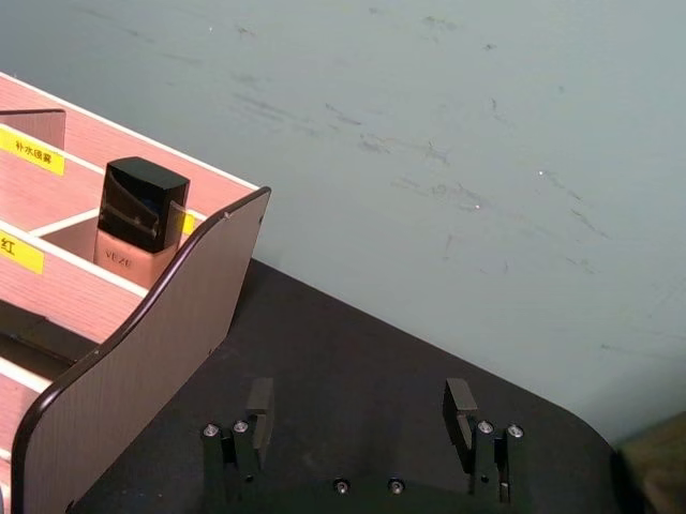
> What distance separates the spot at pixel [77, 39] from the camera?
46.4 cm
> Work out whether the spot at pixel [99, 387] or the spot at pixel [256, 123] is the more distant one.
the spot at pixel [256, 123]
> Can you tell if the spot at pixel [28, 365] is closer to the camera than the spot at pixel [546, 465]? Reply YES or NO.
YES
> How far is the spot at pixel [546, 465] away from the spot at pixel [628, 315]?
17.0 cm
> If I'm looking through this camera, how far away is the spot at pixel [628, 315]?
41.1 cm
